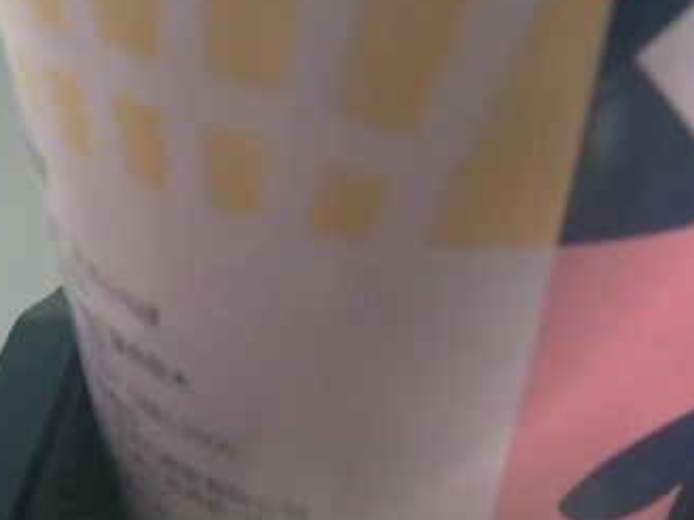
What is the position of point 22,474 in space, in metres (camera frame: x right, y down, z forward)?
(-0.023, 0.015, 0.058)

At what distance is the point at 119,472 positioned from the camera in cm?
6.5

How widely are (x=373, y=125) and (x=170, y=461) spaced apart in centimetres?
2.8

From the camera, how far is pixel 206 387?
2.09 inches

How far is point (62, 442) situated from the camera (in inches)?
2.41

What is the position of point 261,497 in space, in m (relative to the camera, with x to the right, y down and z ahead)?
(-0.006, 0.016, 0.055)

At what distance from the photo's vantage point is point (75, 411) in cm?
6.4

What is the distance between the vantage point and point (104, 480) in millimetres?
68

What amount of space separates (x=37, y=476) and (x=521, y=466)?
0.110 feet

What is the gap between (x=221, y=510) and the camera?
0.057m

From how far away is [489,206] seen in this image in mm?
50

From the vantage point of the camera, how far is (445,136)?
47 mm

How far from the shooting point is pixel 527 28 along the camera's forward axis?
0.044 meters

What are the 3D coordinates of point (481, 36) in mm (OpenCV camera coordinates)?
(7, -12, 44)
